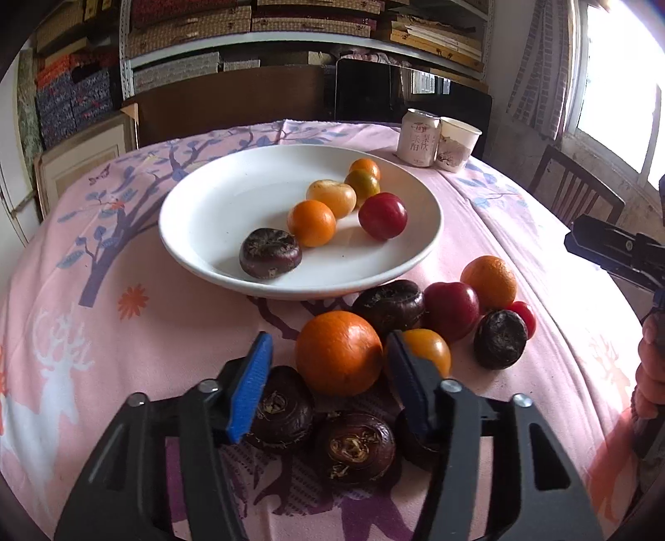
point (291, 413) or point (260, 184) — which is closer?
point (291, 413)

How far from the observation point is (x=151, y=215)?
23.2 cm

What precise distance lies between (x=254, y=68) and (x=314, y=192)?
99.8 cm

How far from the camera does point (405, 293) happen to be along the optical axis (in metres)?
0.145

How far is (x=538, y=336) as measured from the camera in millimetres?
158

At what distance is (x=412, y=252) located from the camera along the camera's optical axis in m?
0.184

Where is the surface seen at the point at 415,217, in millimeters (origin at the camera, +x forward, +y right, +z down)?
(226, 81, -53)

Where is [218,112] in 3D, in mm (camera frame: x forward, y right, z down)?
(840, -459, -671)

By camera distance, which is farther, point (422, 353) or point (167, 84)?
point (167, 84)

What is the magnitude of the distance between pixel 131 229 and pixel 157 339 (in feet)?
0.510

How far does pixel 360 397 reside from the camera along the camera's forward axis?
0.130 metres

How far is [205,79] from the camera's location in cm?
72.7

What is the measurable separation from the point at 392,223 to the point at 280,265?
9.7 centimetres

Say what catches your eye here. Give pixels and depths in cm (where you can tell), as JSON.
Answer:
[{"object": "paper cup", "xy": [456, 144], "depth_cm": 33.3}, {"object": "wooden chair", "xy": [577, 195]}, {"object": "dark brown fruit", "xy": [270, 258], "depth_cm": 15.7}, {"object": "red plum", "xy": [382, 216], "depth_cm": 19.8}, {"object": "white plate", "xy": [199, 216], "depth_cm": 21.7}, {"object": "drink can", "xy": [417, 137], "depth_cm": 33.8}]

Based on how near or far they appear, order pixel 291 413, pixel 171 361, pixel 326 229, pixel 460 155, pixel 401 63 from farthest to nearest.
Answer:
pixel 401 63 > pixel 460 155 > pixel 326 229 > pixel 171 361 > pixel 291 413

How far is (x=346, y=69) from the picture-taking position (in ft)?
2.648

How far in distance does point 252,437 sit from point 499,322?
161 mm

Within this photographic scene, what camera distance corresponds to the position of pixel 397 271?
0.145 m
